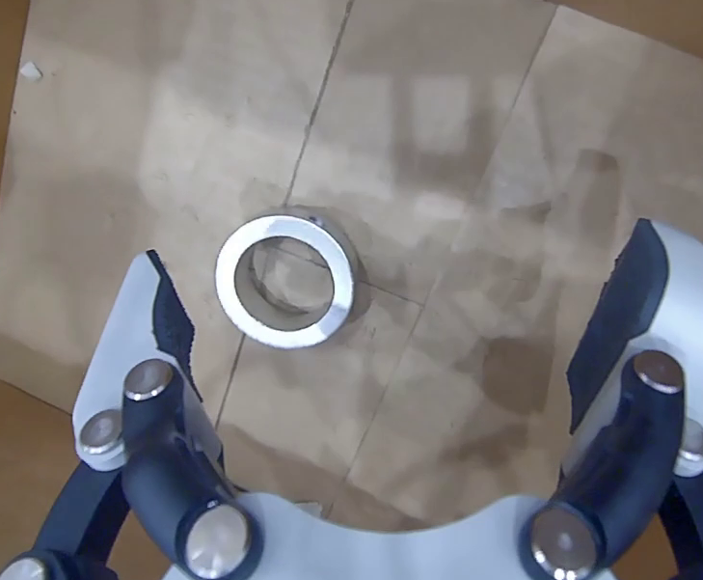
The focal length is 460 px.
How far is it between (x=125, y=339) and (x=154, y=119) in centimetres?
10.3

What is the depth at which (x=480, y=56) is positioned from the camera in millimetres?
139

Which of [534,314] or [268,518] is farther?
[534,314]

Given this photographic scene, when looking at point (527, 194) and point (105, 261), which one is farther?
point (105, 261)

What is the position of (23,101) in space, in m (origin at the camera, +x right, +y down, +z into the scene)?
(-0.126, -0.070, 0.181)

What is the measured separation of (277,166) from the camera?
0.555ft

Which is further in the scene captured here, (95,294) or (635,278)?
(95,294)

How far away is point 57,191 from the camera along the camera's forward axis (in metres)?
0.19

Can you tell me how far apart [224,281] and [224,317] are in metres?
0.03

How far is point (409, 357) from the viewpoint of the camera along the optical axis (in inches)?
7.33

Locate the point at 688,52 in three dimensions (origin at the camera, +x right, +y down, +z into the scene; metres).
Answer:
(0.105, -0.072, 0.123)

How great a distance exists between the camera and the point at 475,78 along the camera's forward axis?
0.14m

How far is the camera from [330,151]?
0.16 metres

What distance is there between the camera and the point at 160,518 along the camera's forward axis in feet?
0.24

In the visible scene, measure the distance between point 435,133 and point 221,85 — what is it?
7.8 cm

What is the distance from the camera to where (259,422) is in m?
0.21

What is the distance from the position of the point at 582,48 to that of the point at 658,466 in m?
0.12

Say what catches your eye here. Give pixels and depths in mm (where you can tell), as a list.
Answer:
- box floor (481, 120): 147 mm
- metal ring (285, 283)
